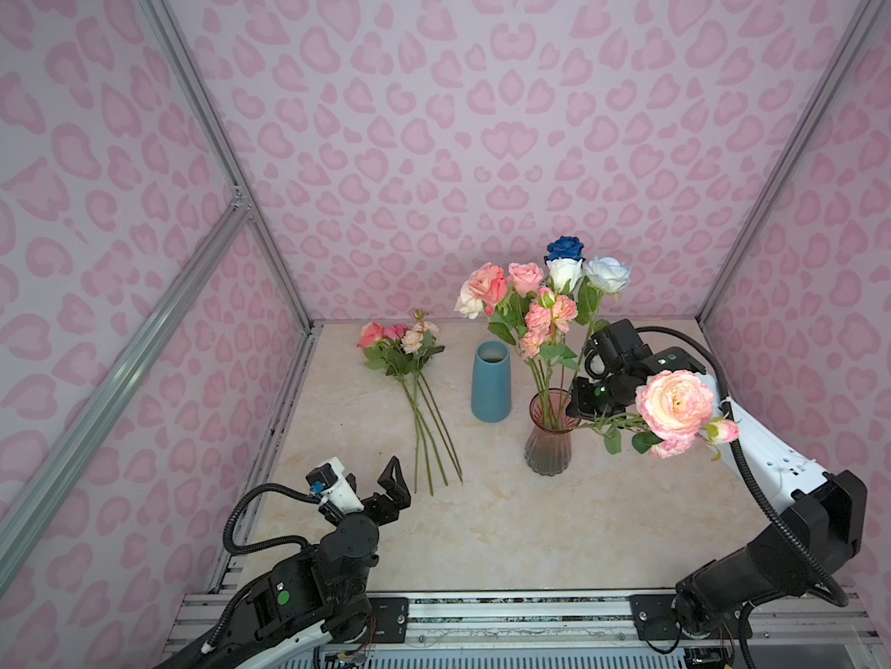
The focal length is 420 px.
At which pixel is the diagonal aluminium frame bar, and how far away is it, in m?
(64, 461), 0.527 m
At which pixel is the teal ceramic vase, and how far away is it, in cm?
(491, 386), 93.3 cm
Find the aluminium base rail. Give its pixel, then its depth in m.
(397, 630), 0.735 m
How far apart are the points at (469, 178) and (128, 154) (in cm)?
61.3
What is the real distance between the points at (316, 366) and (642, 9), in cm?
106.2
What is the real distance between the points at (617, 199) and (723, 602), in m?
0.823
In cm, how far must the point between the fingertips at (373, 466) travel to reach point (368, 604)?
21.3
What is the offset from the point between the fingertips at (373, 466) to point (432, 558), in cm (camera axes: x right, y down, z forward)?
9.3, 20.3, 8.5
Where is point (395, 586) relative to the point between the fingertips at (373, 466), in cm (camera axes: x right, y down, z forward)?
2.6, 24.4, 5.7
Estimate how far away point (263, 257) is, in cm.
105.1
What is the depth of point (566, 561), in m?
0.819
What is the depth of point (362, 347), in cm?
108.9
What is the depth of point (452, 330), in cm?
121.3
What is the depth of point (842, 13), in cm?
72.4
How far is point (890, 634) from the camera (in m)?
0.711
